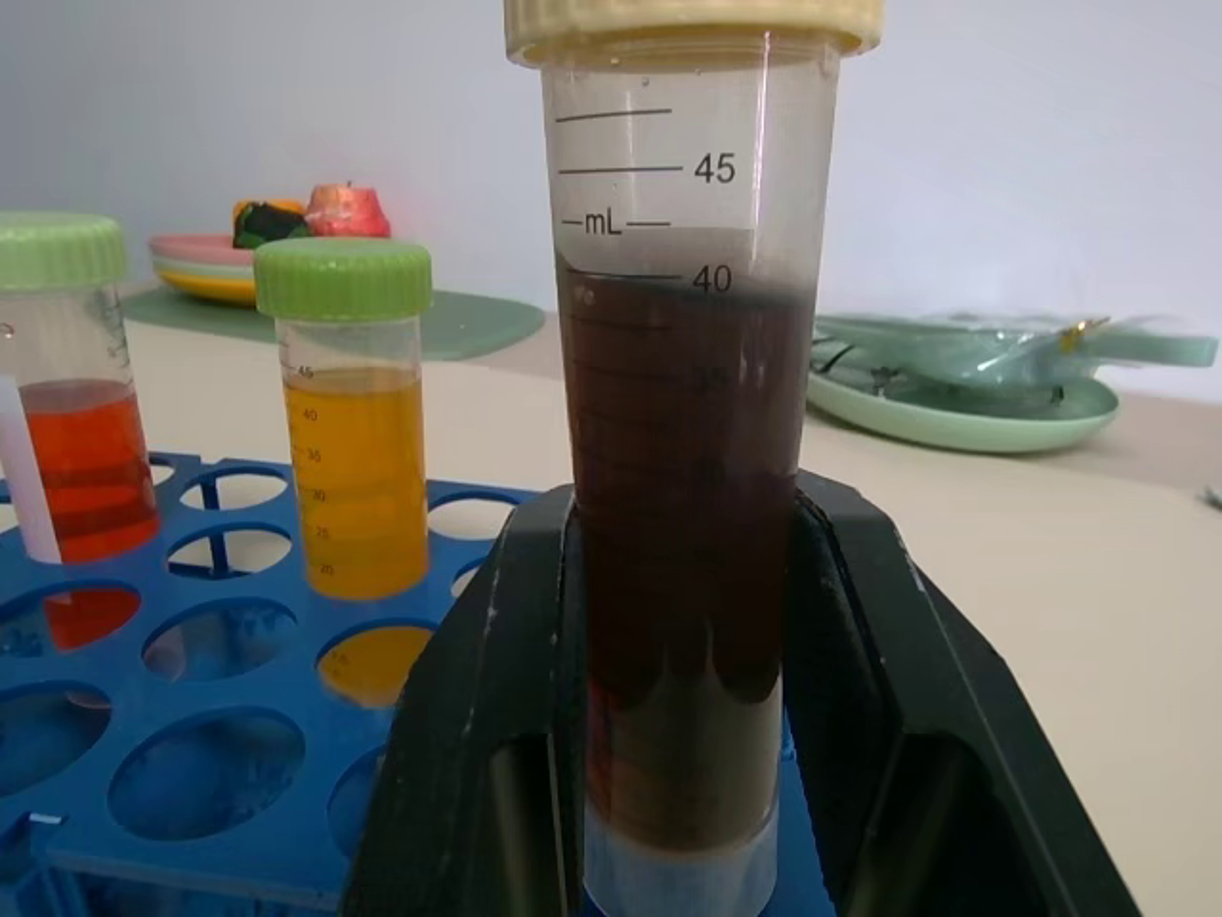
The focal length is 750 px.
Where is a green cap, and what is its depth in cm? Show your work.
Position in the image: (329, 277)
Edges: (256, 279), (430, 279)
Apparent size = 430 - 256 = 174 px
True size ≈ 3.2 cm
Depth = focal length * true size / apparent size = 750 * 3.2 / 174 = 13.8 cm
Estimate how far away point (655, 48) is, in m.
0.063
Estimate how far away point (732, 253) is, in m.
0.068
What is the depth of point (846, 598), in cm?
6.9
